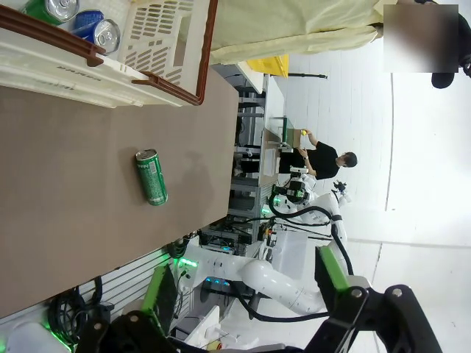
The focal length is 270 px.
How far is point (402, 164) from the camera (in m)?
4.07
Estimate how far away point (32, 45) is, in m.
0.15
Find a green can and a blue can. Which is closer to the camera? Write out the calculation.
Green can: pixel (148, 162), depth ≈ 56.8 cm
Blue can: pixel (90, 16), depth ≈ 32.3 cm
Compare the depths: 32.3 < 56.8
Answer: blue can
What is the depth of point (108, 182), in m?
0.51
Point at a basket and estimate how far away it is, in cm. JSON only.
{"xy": [275, 65], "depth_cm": 130.2}
